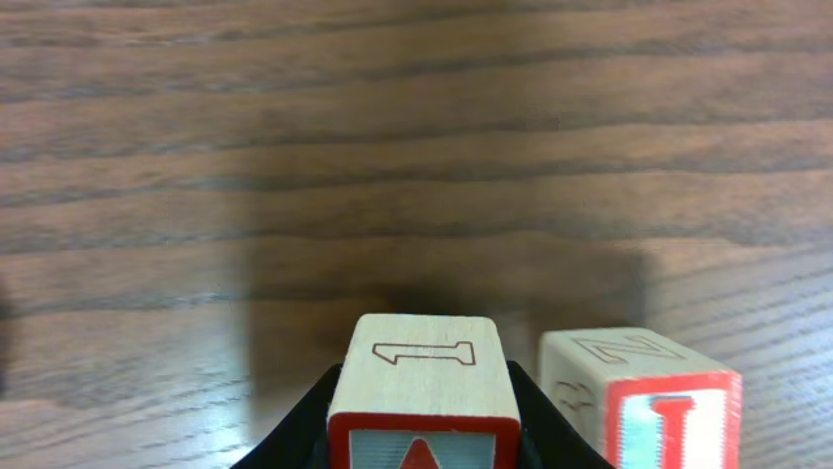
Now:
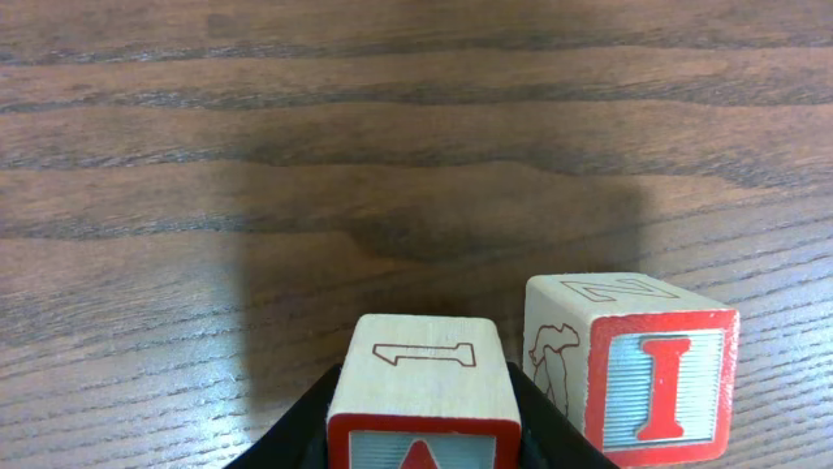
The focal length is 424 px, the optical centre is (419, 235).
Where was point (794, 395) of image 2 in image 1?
[802, 439]
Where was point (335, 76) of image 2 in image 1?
[374, 158]
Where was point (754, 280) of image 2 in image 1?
[758, 331]
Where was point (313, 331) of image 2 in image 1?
hidden
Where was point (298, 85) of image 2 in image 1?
[342, 167]
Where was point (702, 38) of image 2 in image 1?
[700, 115]
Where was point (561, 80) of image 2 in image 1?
[576, 156]
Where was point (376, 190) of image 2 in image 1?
[412, 259]
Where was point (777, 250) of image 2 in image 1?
[778, 303]
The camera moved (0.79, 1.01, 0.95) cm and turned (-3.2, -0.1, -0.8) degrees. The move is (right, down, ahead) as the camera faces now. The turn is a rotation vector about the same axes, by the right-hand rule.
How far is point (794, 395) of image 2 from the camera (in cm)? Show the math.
Same point in image 1: (802, 439)
Lens distortion: small
With the camera's turn undone = (802, 439) rotated by (3.2, 0.1, 0.8) degrees = (791, 416)
Parallax in y = 416 - 395 = 21 px
Pixels from centre = 416 - 235 = 181 px
Depth = (focal length * move down - pixels from centre * move ahead) / parallax = (424 * 1.01 - 181 * 0.95) / 21 = (428.24 - 171.95) / 21 = 256.29 / 21 = 12.2 cm
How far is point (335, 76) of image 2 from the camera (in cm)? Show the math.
Same point in image 1: (374, 158)
Lens distortion: small
With the camera's turn undone = (374, 158) rotated by (3.2, 0.1, 0.8) degrees = (375, 133)
Parallax in y = 133 - 76 = 57 px
Pixels from centre = 133 - 235 = -102 px
Depth = (focal length * move down - pixels from centre * move ahead) / parallax = (424 * 1.01 - (-102) * 0.95) / 57 = (428.24 - (-96.9)) / 57 = 525.14 / 57 = 9.2 cm
